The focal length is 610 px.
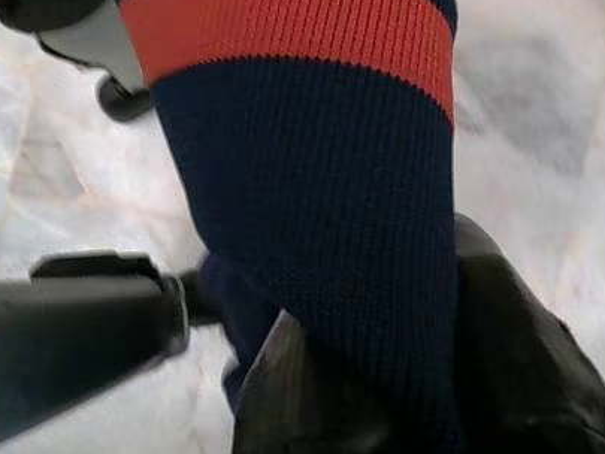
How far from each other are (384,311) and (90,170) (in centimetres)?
78.1

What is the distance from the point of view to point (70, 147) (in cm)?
78.9

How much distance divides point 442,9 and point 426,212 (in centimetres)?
2.6

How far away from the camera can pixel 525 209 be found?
2.424ft

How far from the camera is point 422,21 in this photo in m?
0.069

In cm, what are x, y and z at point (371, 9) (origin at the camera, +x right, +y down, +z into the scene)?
(0.8, -2.5, 6.6)

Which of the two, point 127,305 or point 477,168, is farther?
point 477,168

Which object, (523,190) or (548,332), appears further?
(523,190)

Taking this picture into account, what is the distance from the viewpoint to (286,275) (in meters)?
0.064

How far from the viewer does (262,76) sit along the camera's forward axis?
2.62 inches

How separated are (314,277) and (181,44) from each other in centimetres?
3.2

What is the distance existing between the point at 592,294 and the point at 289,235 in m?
0.764

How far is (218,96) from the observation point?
69 mm

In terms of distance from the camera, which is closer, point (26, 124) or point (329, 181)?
point (329, 181)

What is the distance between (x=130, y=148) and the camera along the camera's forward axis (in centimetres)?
78.1

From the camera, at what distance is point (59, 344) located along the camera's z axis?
299 millimetres

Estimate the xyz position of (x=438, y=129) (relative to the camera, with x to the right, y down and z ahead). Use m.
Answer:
(0.016, -0.012, 0.069)
